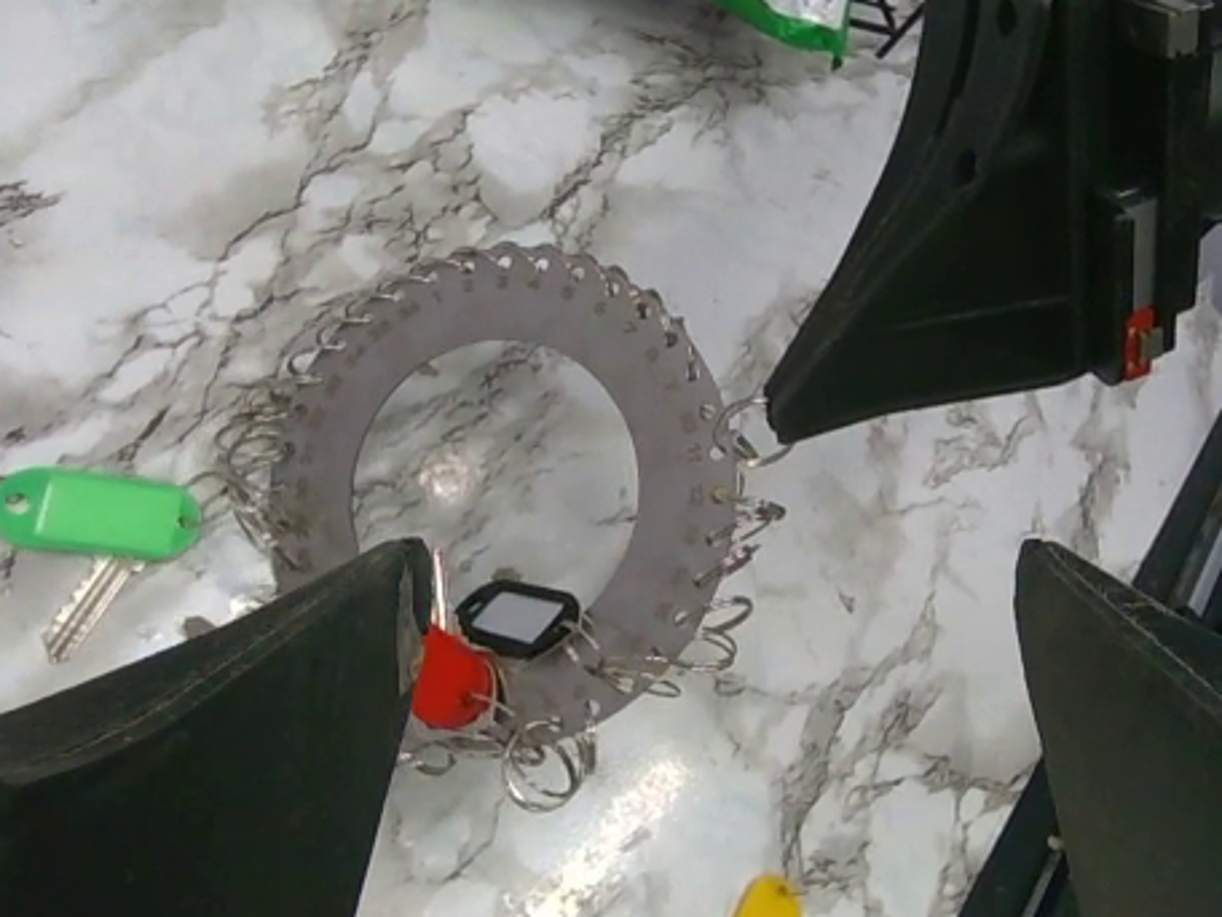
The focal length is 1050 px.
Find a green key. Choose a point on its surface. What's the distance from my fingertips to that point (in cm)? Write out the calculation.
Where the fingertips would meet: pixel (717, 566), depth: about 14.9 cm
Green key: pixel (49, 508), depth: about 27.0 cm
Ahead = object depth - fingertip depth = 27.0 - 14.9 = 12.1 cm
Right of the fingertips: about -17.9 cm
Down from the fingertips: about 0.1 cm
Straight-line distance = sqrt(ahead^2 + right^2 + down^2) = sqrt(12.1^2 + (-17.9)^2 + 0.1^2) = 21.6 cm
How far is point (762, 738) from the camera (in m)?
0.371
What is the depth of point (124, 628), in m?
0.275
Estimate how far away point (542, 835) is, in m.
0.315
